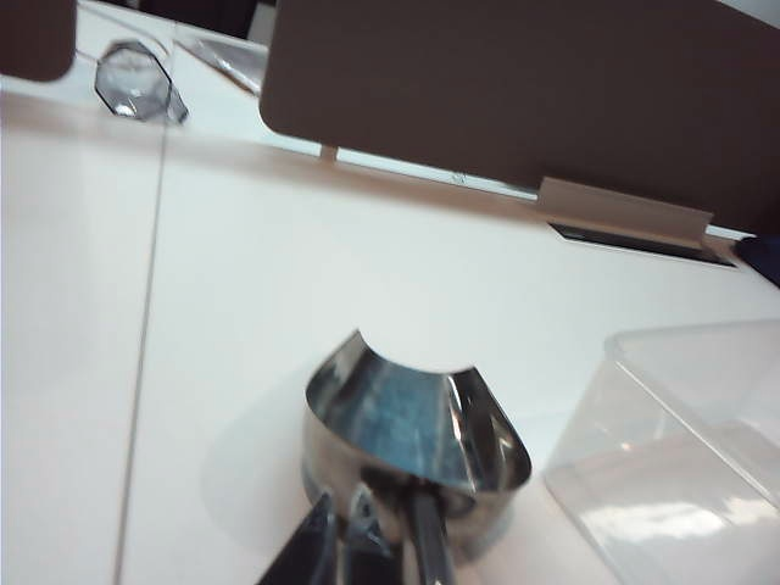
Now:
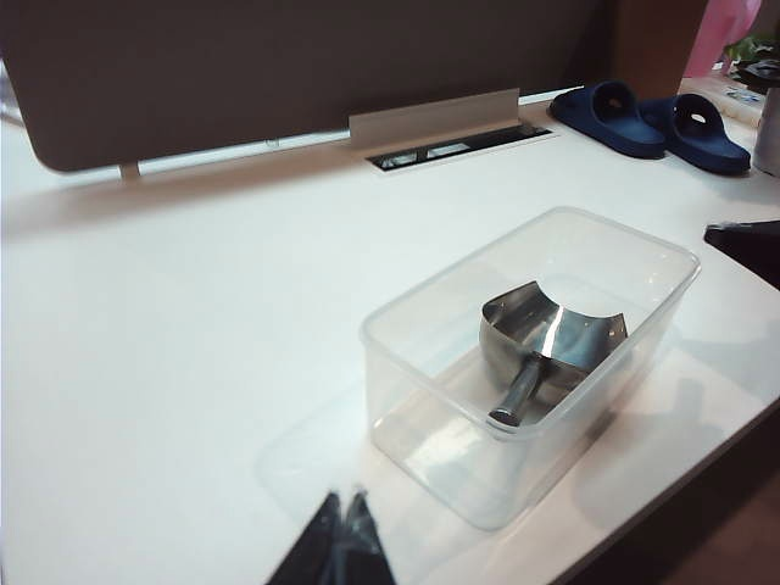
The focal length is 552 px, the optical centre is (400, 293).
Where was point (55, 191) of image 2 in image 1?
[258, 145]
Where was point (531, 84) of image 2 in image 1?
[726, 215]
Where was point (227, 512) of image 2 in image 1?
hidden
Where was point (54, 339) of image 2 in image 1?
[233, 258]
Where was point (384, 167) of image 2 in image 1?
[564, 235]
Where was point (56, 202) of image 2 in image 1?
[256, 153]
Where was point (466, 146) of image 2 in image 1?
[644, 248]
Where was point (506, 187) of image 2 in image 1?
[691, 297]
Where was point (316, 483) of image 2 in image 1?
hidden
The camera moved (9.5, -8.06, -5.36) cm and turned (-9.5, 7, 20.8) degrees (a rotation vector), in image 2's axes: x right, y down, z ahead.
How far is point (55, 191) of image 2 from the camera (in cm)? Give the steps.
Same point in image 1: (258, 145)
Lens distortion: small
Corrected for the turn = (258, 145) rotated by (9.5, -7, -20.8) degrees = (109, 115)
Shift in y = 115 - 191 = -76 px
Pixels from centre = 115 - 293 = -178 px
Depth = (focal length × move down - pixels from centre × move ahead) / shift = (552 × (-8.06) - (-178) × (-5.36)) / (-76) = (-4449.12 - 954.08) / (-76) = -5403.2 / (-76) = 71.1 cm
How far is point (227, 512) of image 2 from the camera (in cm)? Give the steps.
Same point in image 1: hidden, so can't triangulate
Depth ≈ 36.2 cm
